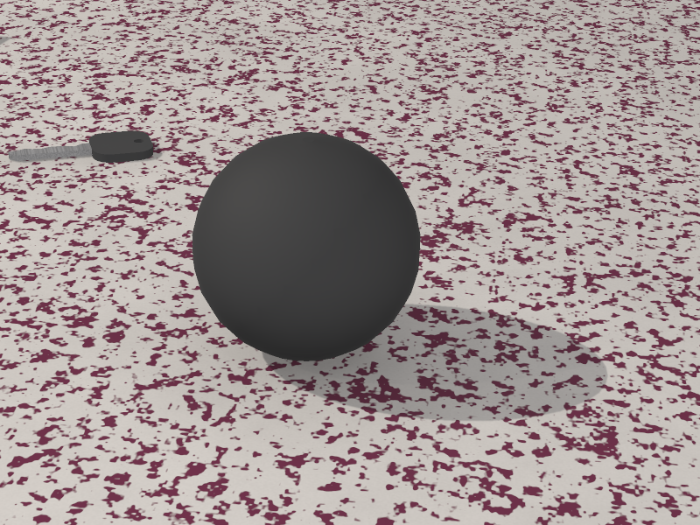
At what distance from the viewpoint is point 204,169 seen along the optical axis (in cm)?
56.0

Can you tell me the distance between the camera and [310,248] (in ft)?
1.275

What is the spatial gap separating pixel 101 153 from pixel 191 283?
11.3 cm

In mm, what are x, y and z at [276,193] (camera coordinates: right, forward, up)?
(-20, 393, 19)

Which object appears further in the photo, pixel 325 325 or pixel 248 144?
pixel 248 144

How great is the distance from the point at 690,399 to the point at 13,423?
191mm

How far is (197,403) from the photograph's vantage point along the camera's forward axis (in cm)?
40.6

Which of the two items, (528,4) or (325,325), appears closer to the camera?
(325,325)

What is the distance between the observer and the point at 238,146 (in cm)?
58.3

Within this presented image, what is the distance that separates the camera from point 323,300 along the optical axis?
0.393m

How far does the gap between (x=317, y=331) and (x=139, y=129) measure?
0.226m

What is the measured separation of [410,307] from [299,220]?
0.083 metres

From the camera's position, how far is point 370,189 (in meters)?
0.399

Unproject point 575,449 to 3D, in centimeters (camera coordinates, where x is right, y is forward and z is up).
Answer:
(6.1, 39.0, -5.1)

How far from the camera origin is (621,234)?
20.32 inches

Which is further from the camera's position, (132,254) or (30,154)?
(30,154)

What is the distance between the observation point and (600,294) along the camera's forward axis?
47.3cm
